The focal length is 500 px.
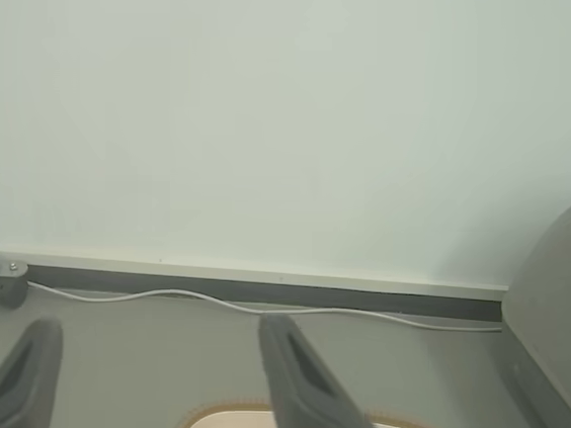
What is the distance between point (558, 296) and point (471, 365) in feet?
0.732

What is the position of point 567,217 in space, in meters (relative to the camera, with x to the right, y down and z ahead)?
(0.374, 0.009, 0.759)

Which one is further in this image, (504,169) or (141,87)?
(504,169)

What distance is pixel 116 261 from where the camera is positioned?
853mm

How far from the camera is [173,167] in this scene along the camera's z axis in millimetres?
787

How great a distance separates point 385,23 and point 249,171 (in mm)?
267

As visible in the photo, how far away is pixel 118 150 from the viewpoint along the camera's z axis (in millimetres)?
759

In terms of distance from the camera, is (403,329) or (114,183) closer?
(114,183)

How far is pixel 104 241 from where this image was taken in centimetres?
83.6

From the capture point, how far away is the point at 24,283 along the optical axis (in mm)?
799

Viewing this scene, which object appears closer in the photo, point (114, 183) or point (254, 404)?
point (254, 404)

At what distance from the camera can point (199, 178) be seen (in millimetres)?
805

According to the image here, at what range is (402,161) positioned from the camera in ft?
2.750

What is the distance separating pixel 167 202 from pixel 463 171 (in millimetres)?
466

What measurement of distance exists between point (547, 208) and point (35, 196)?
33.20 inches

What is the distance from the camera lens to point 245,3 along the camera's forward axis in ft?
2.258

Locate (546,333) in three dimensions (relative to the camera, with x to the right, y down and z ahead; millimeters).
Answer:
(345, 162, 724)

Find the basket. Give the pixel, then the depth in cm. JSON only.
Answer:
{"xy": [221, 417], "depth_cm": 49.3}
